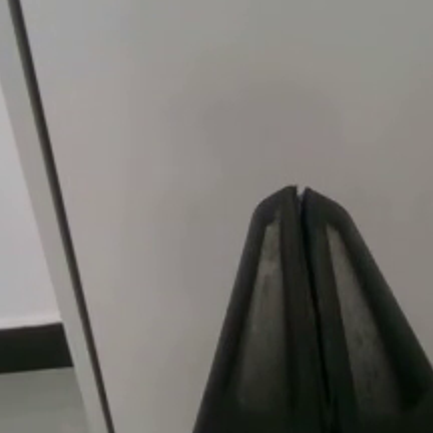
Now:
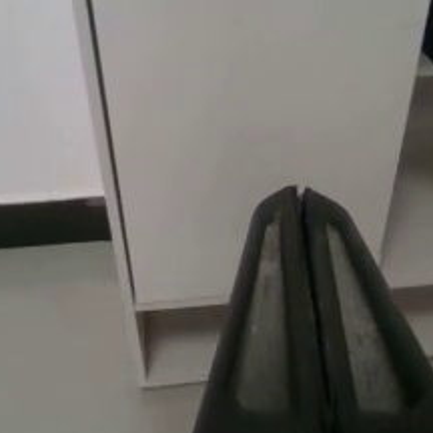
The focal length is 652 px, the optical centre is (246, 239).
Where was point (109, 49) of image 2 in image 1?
[99, 267]
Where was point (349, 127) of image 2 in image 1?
out of view
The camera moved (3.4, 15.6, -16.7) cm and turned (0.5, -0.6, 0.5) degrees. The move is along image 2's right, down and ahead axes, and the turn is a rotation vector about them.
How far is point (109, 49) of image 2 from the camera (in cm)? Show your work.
Same point in image 1: (99, 267)
Lens distortion: small
Corrected for the turn = (99, 267) rotated by (-0.5, 0.6, -0.5) degrees = (106, 274)
Parallax in y = 274 - 49 = 225 px
Pixels from centre = 274 - 239 = 35 px
Depth = (focal length · move down - pixels from centre · move ahead) / parallax = (652 · 15.6 - 35 · (-16.7)) / 225 = (10171.2 - (-584.5)) / 225 = 10755.7 / 225 = 47.8 cm
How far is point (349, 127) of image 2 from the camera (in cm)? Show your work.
Same point in image 1: out of view, so can't triangulate
Estimated depth ≈ 55.9 cm
